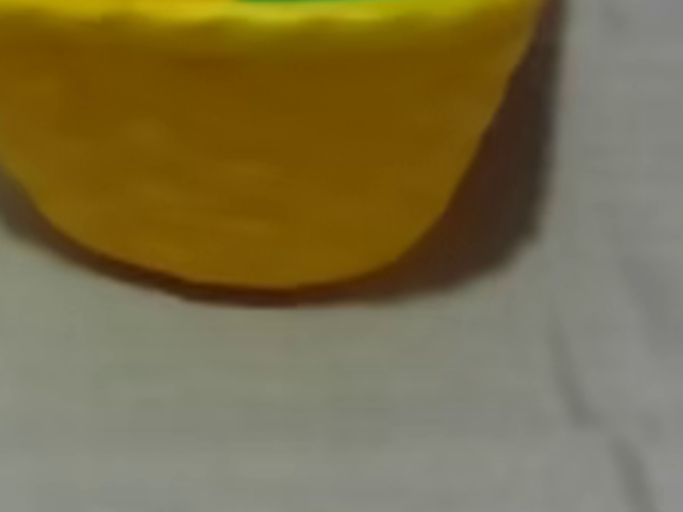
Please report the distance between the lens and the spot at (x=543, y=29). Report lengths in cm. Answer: 43.4
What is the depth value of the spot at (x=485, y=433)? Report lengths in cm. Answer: 31.2
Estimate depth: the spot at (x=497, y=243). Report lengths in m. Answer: 0.359
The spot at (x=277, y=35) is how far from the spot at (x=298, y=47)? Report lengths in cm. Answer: 0.6
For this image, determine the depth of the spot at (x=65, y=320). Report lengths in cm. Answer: 33.9
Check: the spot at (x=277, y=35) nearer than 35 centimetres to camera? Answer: Yes.
